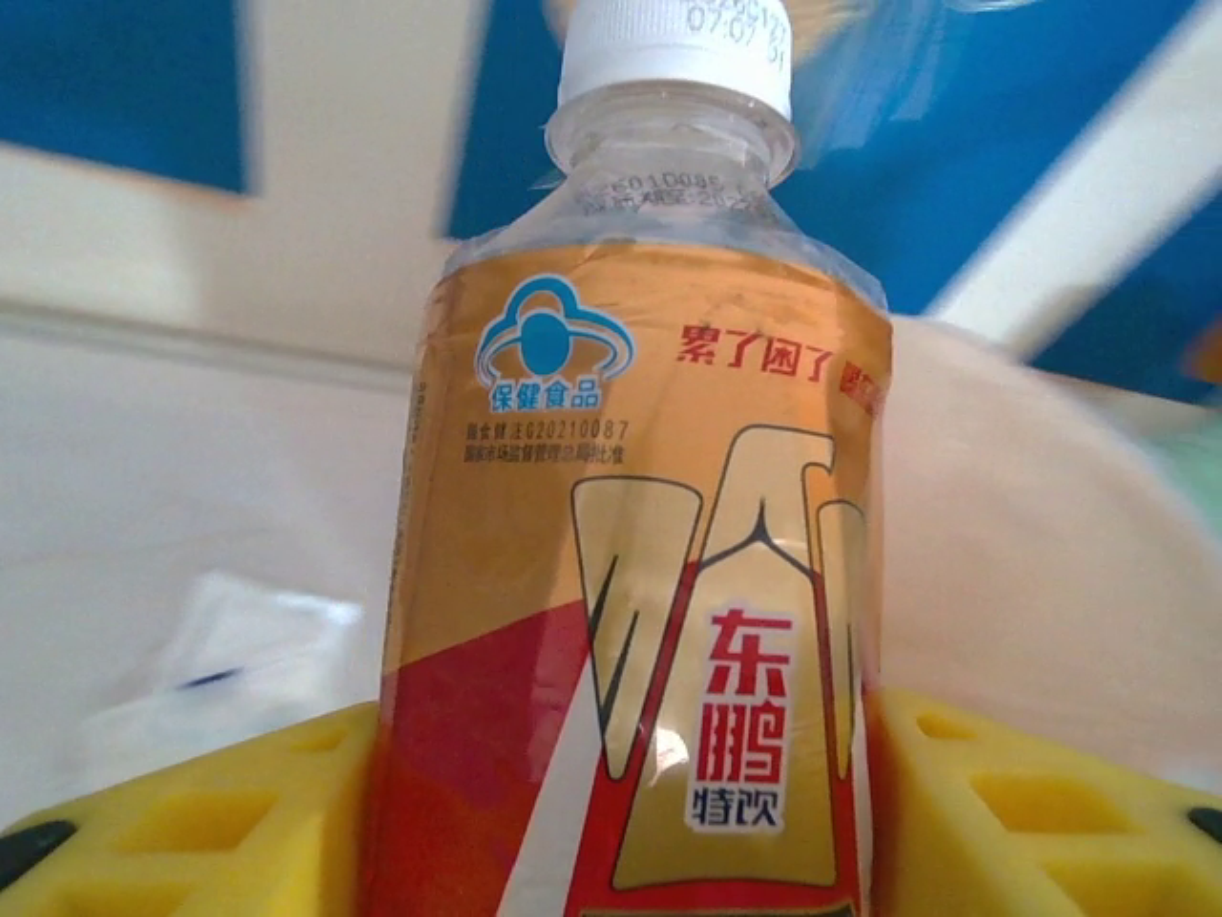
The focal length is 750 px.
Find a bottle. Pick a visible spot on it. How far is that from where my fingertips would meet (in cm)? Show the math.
Where the fingertips would meet: at (624, 737), depth: about 9.4 cm
Bottle: at (631, 658), depth: about 6.8 cm
Ahead = object depth - fingertip depth = 6.8 - 9.4 = -2.6 cm
Right of the fingertips: about 0.0 cm
Down from the fingertips: about -1.7 cm
Distance = sqrt(ahead^2 + right^2 + down^2) = sqrt((-2.6)^2 + 0.0^2 + (-1.7)^2) = 3.1 cm
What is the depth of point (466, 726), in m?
0.070
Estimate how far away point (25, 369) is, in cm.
52.8
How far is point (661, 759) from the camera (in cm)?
6.6
